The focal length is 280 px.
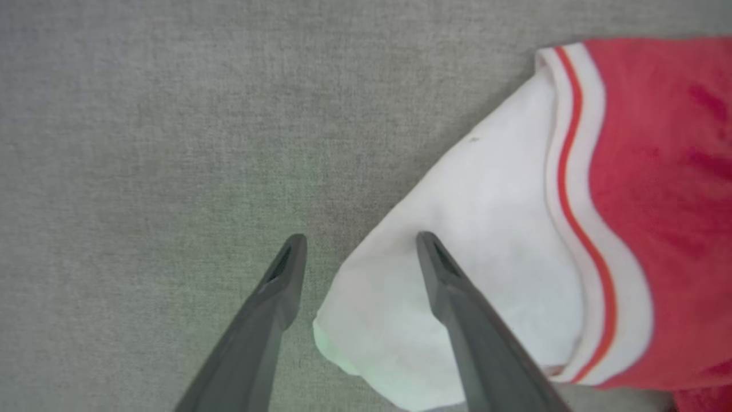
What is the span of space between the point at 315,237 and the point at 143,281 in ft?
0.27

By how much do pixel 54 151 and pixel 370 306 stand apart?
157mm

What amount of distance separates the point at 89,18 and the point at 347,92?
0.382 ft

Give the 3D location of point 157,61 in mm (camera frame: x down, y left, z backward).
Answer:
(-58, 88, -117)

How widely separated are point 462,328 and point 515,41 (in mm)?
114

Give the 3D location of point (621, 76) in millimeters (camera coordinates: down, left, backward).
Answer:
(-45, -96, -101)

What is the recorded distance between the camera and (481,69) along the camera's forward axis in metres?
0.12

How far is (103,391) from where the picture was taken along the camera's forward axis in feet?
0.43

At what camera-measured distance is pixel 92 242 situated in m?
0.12

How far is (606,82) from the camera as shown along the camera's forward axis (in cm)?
10.2

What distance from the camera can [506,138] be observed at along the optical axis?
0.11 meters

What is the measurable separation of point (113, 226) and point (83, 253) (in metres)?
0.02

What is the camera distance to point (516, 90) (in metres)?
0.12

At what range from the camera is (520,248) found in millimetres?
113

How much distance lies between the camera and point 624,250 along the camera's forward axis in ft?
0.36

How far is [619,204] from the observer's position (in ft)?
0.37

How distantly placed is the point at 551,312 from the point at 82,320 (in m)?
0.21

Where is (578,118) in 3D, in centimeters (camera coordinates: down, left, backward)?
(-3.1, -8.3, -10.6)
